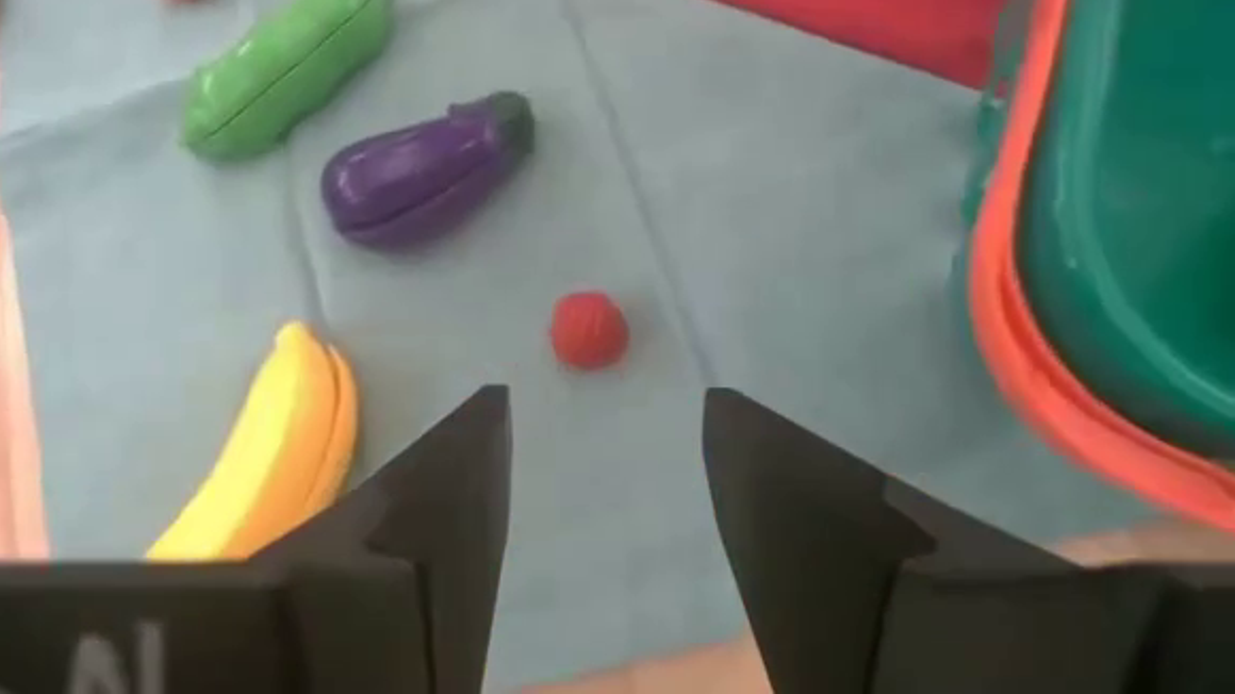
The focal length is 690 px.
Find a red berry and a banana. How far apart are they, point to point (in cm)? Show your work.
Red berry: at (590, 335), depth ~ 19.9 cm
Banana: at (273, 482), depth ~ 19.2 cm
Offset across the image ~ 9.8 cm
Depth offset = 19.9 - 19.2 = 0.7 cm
Total distance = sqrt(offset across the image**2 + depth offset**2) = sqrt(9.8**2 + 0.7**2) = 9.8 cm
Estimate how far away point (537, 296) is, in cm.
22.1
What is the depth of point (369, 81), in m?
0.250
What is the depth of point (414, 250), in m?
0.232
